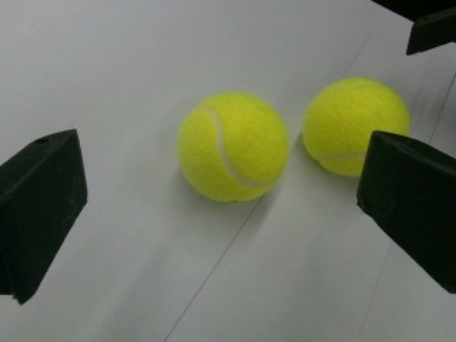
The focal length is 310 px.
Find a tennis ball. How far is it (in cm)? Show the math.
Position in the image: (232, 137)
Opposite edges: (177, 146), (287, 146)
Span in the image = 287 − 177 = 110 px
Real span ≈ 6.2 cm
Depth = focal length × real span / span in the image = 310 × 6.2 / 110 = 17.5 cm
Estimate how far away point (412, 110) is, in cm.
28.3
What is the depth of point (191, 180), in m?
0.182
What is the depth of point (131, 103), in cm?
23.6
